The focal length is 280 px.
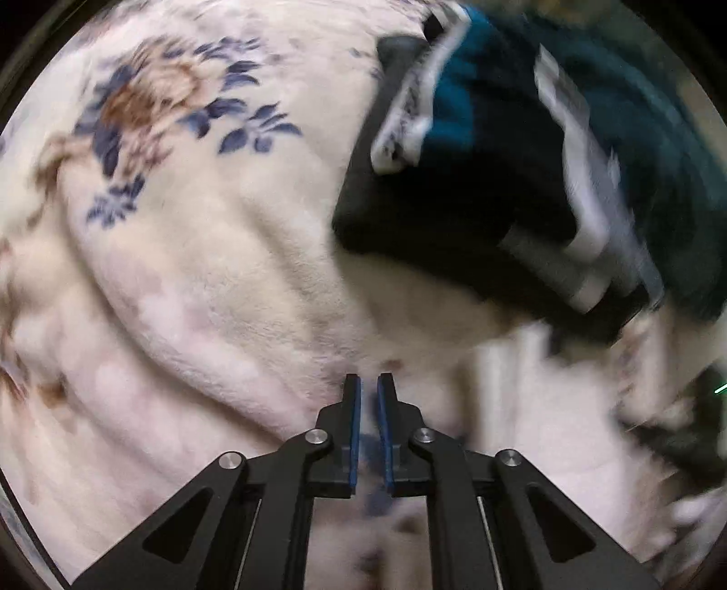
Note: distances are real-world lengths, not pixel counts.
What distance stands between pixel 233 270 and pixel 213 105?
0.129 meters

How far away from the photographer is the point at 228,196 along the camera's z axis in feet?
0.414

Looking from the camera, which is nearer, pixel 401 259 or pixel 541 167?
pixel 541 167

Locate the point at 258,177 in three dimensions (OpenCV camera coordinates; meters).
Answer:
(-0.058, -0.068, 0.130)

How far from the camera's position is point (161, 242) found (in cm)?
11.5

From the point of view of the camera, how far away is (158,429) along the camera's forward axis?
9.5 cm

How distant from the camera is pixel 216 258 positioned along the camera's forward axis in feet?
0.389

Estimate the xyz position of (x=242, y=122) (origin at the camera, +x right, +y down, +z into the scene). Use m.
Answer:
(-0.079, -0.115, 0.135)

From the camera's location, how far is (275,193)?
12.9 centimetres

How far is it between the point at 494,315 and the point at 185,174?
7.76 inches

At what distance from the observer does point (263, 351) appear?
12.1 cm

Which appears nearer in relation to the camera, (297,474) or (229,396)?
(297,474)

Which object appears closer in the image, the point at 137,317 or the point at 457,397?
the point at 137,317

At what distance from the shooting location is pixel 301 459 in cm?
7.0

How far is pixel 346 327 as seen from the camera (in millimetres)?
132

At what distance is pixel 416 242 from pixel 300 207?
0.059m

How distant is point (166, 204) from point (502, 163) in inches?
6.67
